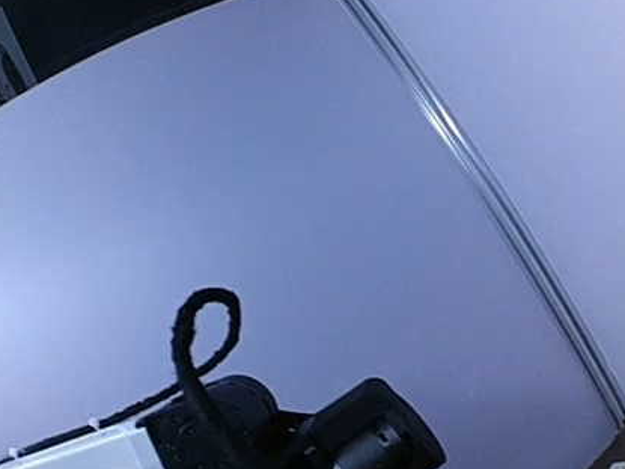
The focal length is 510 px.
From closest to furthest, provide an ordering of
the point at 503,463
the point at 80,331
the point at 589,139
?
1. the point at 589,139
2. the point at 80,331
3. the point at 503,463

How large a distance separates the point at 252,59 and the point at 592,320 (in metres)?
0.668

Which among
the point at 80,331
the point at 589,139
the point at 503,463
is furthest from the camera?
the point at 503,463

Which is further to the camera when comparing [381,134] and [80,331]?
[381,134]

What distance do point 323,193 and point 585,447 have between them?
58.1 centimetres

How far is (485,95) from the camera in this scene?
0.693 m

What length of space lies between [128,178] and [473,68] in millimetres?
511

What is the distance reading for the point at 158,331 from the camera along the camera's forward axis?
64.0 centimetres

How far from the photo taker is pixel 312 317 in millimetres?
679

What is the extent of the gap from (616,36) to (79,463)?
626mm

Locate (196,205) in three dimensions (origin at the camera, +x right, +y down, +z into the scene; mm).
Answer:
(-159, -39, 690)

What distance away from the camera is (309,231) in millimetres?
709

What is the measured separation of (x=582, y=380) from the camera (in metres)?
0.722

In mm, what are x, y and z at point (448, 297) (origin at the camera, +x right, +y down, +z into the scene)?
(196, 92, 720)

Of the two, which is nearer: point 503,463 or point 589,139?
point 589,139

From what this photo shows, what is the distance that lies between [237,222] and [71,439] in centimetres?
41.4

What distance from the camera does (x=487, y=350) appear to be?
27.91 inches

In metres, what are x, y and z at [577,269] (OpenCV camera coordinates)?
(0.388, 0.050, 0.680)

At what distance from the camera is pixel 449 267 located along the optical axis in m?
0.733

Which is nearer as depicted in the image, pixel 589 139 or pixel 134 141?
pixel 589 139

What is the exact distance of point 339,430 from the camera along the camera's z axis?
0.904ft

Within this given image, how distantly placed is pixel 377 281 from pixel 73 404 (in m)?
0.449

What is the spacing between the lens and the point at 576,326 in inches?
28.55
